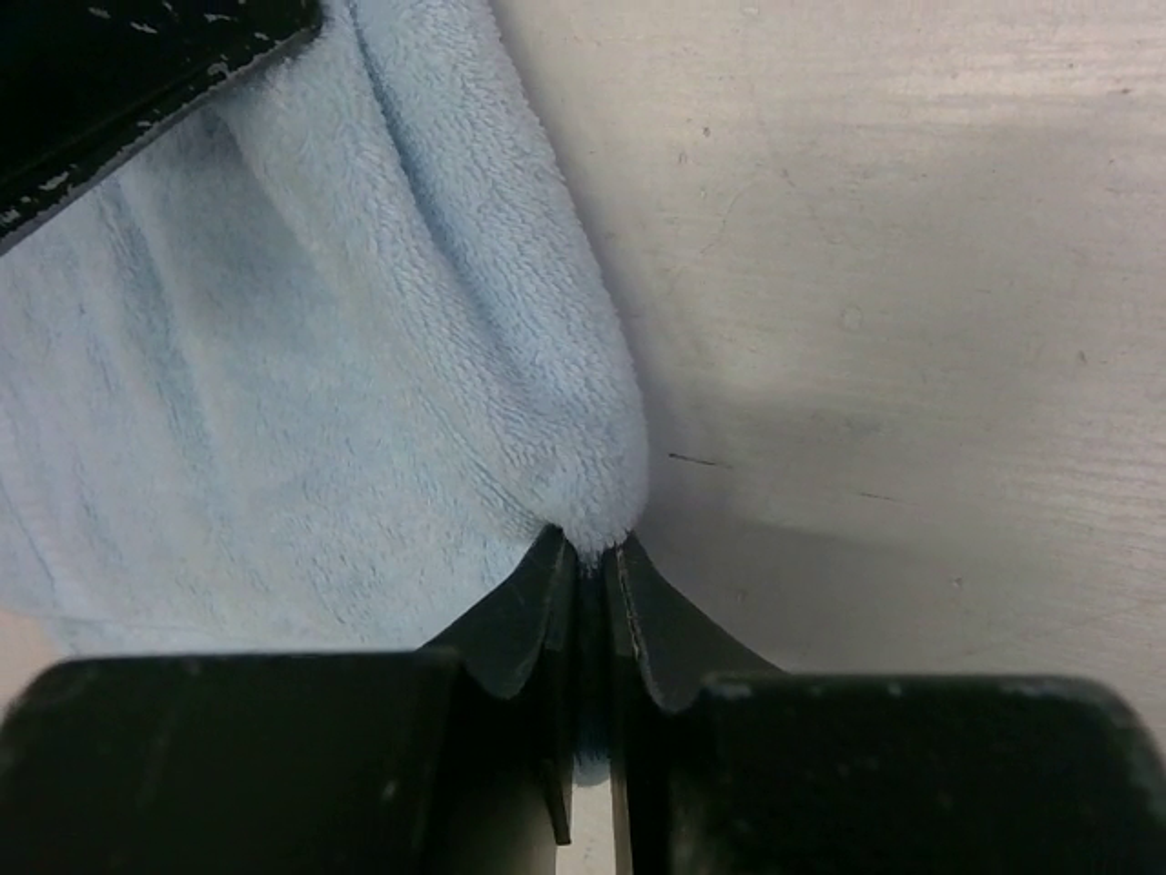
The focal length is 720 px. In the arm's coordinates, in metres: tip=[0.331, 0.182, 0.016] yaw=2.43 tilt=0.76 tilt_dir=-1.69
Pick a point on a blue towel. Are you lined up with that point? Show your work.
Blue towel: at (317, 363)
Where the gripper would land if lowered vertically: (591, 535)
Offset right in the image ~ -0.076 m
Offset up in the image ~ 0.030 m
Image right, in the arm's axes = (cos(yaw), sin(yaw)) = (cos(2.43), sin(2.43)) = (-0.757, 0.653)
Image up, in the arm's axes = (-sin(yaw), cos(yaw)) = (-0.653, -0.757)
Move = offset right * image right + offset up * image up = -0.076 * (-0.757, 0.653) + 0.030 * (-0.653, -0.757) = (0.038, -0.072) m
Target = tip + move = (0.331, 0.182) + (0.038, -0.072) = (0.369, 0.110) m
Distance to move = sqrt(0.038**2 + (-0.072)**2) = 0.081 m
Lined up (within 0.02 m)? 0.081 >= 0.02, so no
